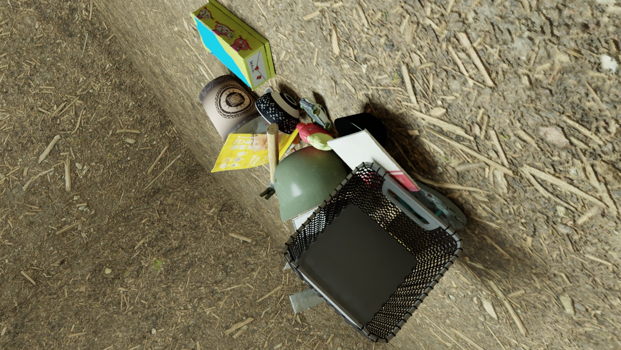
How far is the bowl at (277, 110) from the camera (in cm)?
112.2
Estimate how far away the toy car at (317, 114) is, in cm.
102.9
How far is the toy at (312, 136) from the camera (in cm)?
108.0
